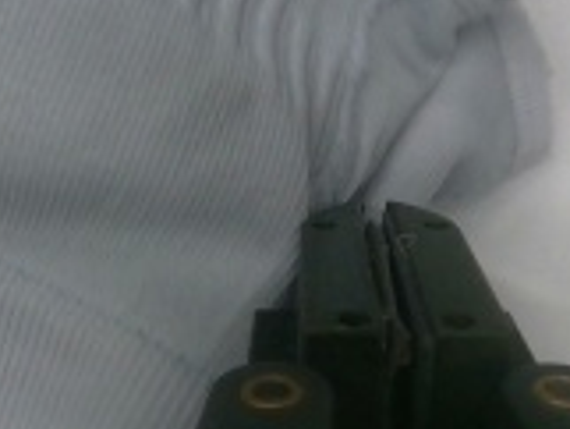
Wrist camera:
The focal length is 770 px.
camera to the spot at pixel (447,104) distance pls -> The picture puts the spot at pixel (447,104) at a depth of 12.6 cm.
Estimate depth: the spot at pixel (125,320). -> Relative to the camera, the spot at pixel (125,320) sits at a depth of 10.2 cm.
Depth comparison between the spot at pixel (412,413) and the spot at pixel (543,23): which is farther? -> Of the two, the spot at pixel (412,413) and the spot at pixel (543,23), the farther is the spot at pixel (543,23).
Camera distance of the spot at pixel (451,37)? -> The z-distance from the camera to the spot at pixel (451,37) is 12.8 cm.
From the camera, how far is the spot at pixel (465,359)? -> The camera is separated from the spot at pixel (465,359) by 7.6 cm.
